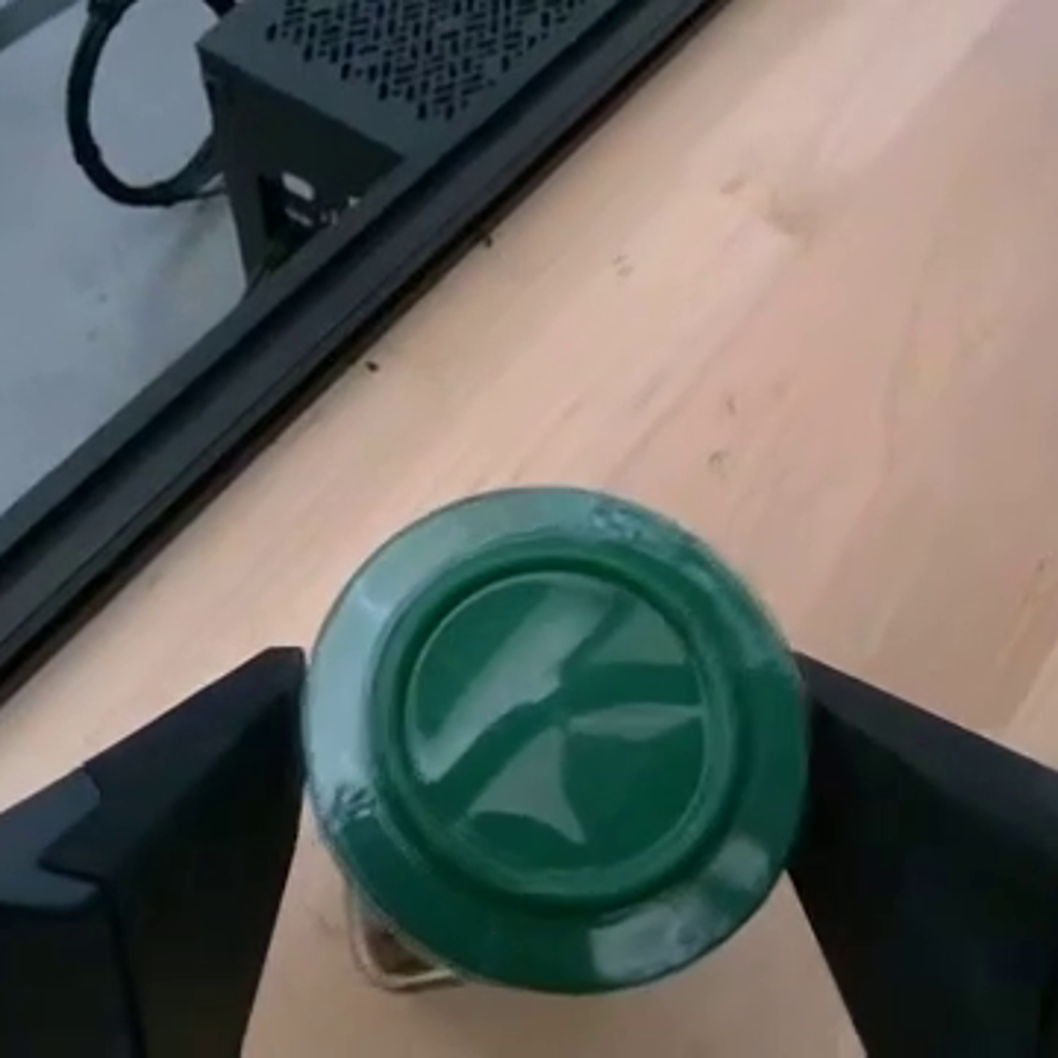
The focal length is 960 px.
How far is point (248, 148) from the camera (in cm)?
67.9
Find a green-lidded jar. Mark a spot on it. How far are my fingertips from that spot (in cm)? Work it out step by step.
Where the fingertips would meet: at (525, 706), depth ≈ 11.0 cm
Green-lidded jar: at (556, 715), depth ≈ 8.1 cm
Forward = object depth − fingertip depth = 8.1 − 11.0 = -2.9 cm
Right of the fingertips ≈ 0.0 cm
Down from the fingertips ≈ -0.4 cm
Total distance = √(forward² + right² + down²) = √((-2.9)² + 0.0² + (-0.4)²) = 2.9 cm
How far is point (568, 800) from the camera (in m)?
0.079
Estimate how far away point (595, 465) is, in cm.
21.0
